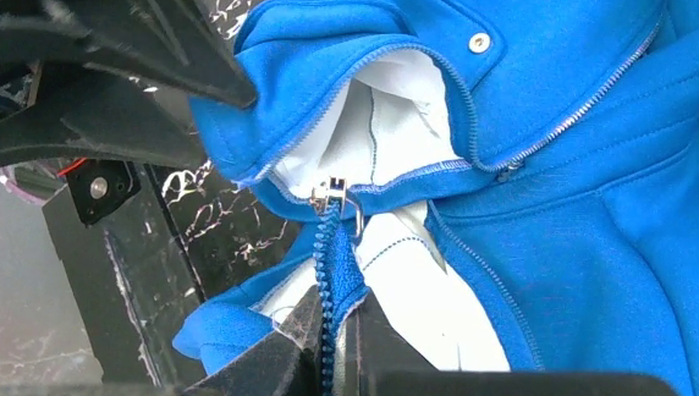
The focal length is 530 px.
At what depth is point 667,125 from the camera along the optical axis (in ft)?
0.940

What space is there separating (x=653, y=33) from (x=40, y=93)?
1.101 ft

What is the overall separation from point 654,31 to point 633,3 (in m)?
0.022

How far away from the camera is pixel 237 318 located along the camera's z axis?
0.974ft

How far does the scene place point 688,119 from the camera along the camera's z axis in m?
0.284

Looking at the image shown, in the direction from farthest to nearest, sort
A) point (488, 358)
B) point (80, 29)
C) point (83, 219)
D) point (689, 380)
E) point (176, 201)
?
point (83, 219) → point (176, 201) → point (488, 358) → point (689, 380) → point (80, 29)

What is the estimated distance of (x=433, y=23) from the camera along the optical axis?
1.140 ft

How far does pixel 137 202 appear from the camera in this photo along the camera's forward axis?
491mm

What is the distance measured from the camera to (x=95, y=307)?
482mm

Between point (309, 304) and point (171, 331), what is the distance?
36.3 centimetres

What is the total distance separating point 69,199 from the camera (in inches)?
20.63

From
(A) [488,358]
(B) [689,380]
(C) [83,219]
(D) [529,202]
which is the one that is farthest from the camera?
(C) [83,219]

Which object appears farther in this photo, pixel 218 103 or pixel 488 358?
pixel 488 358

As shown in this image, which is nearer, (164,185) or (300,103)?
(300,103)

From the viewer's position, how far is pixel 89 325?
479mm

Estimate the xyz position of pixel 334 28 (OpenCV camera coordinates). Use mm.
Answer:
(-8, -90, 291)

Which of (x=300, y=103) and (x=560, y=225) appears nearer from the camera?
(x=300, y=103)

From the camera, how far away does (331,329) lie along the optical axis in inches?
4.43

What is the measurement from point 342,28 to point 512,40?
10.5 centimetres

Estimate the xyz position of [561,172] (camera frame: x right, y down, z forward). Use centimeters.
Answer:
(12.5, -1.4, 30.8)

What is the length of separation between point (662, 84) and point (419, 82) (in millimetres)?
135

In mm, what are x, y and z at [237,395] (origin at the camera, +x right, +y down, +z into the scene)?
(-15, 27, 72)

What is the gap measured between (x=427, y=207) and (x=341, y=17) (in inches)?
4.87
